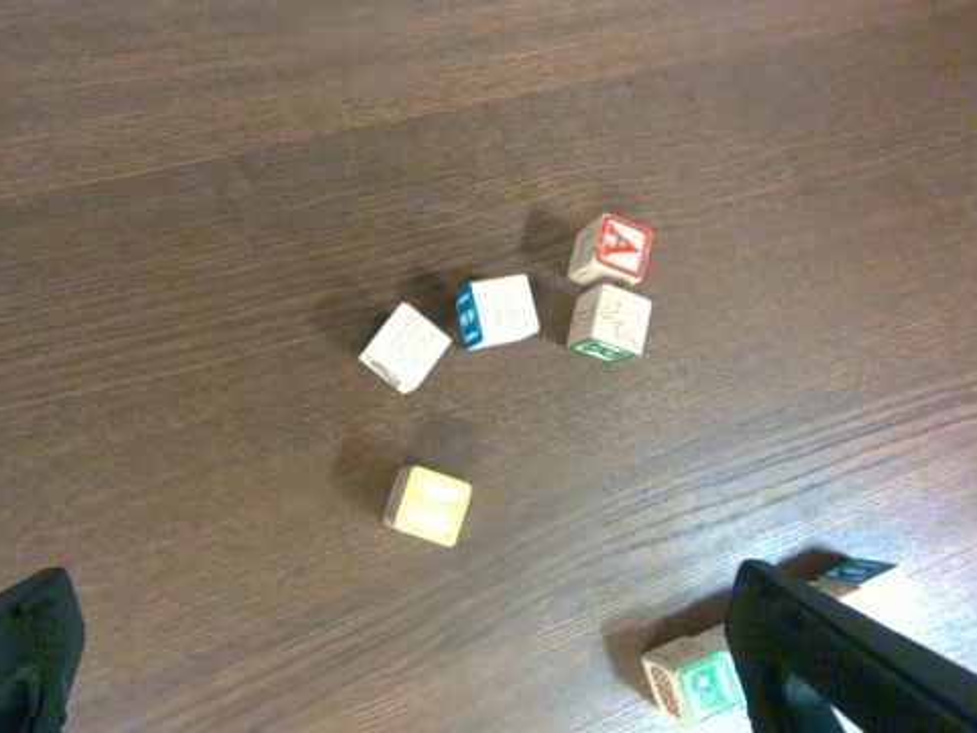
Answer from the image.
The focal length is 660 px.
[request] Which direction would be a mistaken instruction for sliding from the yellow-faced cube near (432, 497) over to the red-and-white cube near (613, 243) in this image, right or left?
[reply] Left.
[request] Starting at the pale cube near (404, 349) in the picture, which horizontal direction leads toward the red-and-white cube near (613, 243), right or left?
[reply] Right.
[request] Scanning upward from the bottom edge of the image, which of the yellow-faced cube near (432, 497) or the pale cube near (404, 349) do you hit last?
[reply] The pale cube.
